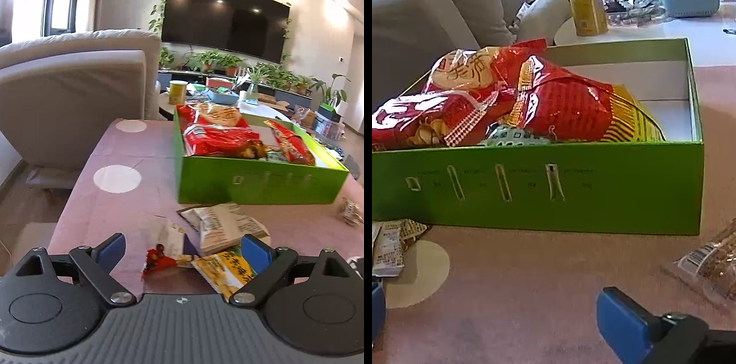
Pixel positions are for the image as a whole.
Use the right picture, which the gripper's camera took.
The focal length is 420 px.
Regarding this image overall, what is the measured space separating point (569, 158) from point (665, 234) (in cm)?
8.3

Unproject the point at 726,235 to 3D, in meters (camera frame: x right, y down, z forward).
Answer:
(0.105, 0.032, 0.239)

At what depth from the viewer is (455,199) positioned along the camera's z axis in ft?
0.987

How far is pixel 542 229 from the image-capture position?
0.297m

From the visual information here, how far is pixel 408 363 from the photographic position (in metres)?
0.221

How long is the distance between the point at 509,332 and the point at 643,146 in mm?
131

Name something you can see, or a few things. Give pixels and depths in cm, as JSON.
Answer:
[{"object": "grey sofa", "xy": [384, 5], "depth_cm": 55.7}]

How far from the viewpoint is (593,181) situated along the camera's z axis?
0.851 feet

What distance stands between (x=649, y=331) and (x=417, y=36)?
2.044ft

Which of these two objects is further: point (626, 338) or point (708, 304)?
point (708, 304)

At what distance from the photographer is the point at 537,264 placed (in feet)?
0.899

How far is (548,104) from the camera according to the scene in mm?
272

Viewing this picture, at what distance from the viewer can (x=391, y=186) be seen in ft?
1.023

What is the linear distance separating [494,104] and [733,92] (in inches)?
10.06

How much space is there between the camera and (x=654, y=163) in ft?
0.789

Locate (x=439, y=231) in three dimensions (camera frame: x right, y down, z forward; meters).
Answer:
(-0.089, 0.039, 0.319)

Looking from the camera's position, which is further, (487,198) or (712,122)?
(712,122)

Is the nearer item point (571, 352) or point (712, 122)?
point (571, 352)
